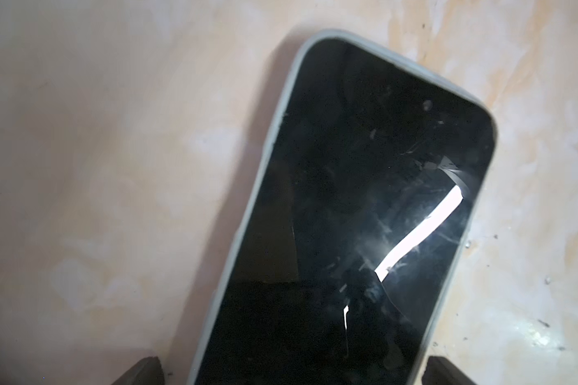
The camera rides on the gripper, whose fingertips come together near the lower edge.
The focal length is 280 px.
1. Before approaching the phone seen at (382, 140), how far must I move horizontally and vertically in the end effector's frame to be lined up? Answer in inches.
It's 1.2 in to the right and 2.7 in up.
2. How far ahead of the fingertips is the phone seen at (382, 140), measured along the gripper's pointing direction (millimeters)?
Something like 29 mm.
